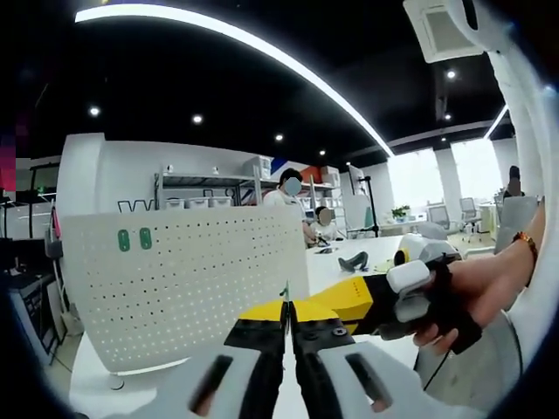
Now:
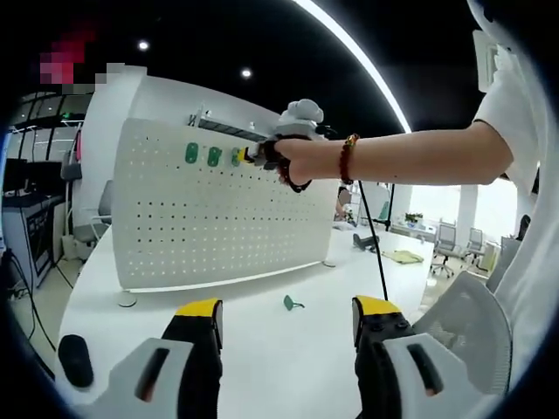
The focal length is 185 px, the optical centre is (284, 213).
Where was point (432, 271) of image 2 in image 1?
hidden
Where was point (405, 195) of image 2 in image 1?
[386, 193]
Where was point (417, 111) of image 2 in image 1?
[373, 107]
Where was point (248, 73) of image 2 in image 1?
[199, 119]
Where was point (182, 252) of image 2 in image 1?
[149, 336]
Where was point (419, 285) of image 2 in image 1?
hidden
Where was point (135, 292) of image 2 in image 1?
[122, 375]
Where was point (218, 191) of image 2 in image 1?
[162, 272]
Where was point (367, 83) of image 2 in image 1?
[317, 96]
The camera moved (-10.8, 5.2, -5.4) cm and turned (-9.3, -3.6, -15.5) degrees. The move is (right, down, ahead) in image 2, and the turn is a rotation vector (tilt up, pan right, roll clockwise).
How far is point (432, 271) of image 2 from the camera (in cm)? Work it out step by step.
Same point in image 1: hidden, so can't triangulate
Depth by eye ≈ 272.5 cm
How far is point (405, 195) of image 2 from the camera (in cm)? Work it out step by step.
Same point in image 1: (386, 193)
Lens distortion: too large to triangulate
Depth by eye ≈ 478.0 cm
